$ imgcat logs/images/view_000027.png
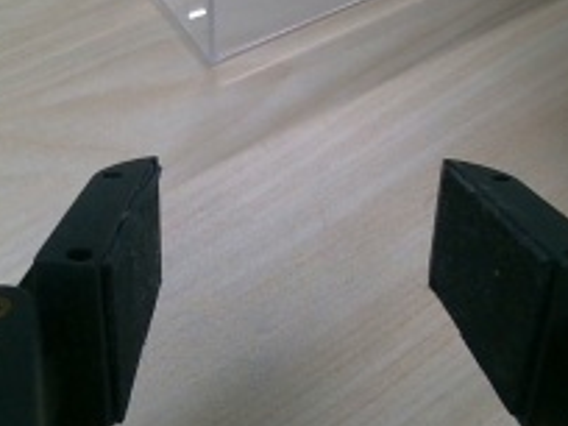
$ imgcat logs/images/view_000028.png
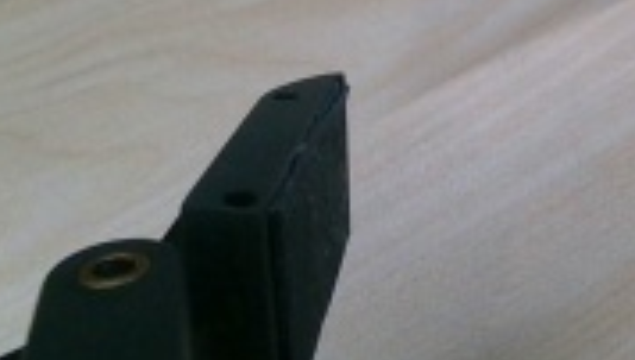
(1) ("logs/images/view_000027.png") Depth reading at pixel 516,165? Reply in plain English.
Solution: 176mm, roughly.
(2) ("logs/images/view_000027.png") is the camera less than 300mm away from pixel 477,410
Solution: Yes
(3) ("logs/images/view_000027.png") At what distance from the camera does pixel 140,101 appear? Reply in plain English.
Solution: Roughly 175mm from the viewpoint.
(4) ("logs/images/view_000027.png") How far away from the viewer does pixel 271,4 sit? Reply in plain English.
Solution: Looks like 177mm.
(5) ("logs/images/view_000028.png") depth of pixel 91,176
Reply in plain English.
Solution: It's about 168mm away.
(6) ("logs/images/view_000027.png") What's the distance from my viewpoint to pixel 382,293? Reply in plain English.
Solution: That's 151mm.
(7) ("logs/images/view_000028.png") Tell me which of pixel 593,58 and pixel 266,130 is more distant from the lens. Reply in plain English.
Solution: Looks like pixel 593,58.
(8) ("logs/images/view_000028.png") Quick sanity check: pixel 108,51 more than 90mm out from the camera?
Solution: Yes
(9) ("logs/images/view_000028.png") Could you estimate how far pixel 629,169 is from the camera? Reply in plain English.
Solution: Its depth is about 152mm.
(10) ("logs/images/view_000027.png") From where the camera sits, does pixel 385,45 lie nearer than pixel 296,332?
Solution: No
